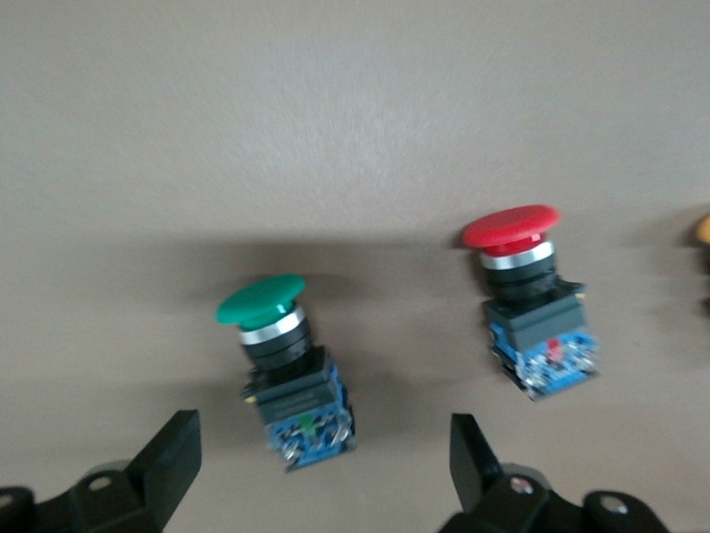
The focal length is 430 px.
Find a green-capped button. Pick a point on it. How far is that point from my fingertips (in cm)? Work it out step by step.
Where the fingertips would meet: at (329, 424), depth ≈ 16.4 cm
Green-capped button: at (264, 300), depth ≈ 17.7 cm
Forward = object depth - fingertip depth = 17.7 - 16.4 = 1.3 cm
Right of the fingertips ≈ -2.8 cm
Down from the fingertips ≈ -4.7 cm
Distance = √(forward² + right² + down²) = √(1.3² + (-2.8)² + (-4.7)²) = 5.6 cm
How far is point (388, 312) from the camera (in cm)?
20.6
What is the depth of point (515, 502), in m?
0.099
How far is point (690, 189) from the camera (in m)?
0.206
